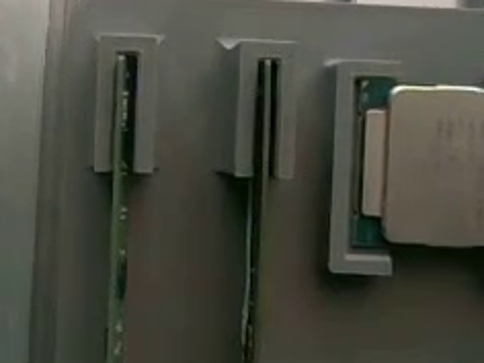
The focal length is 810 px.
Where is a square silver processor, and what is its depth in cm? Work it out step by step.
Location: (458, 140)
Edges: (452, 247), (456, 87)
Apparent span = sqrt((456 - 452)**2 + (247 - 87)**2) = 160 px
Real span ~ 4.3 cm
Distance from the camera = focal length * real span / apparent span = 810 * 4.3 / 160 = 21.8 cm
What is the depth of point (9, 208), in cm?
23.5
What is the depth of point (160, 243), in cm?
22.9
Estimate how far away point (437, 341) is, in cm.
23.0
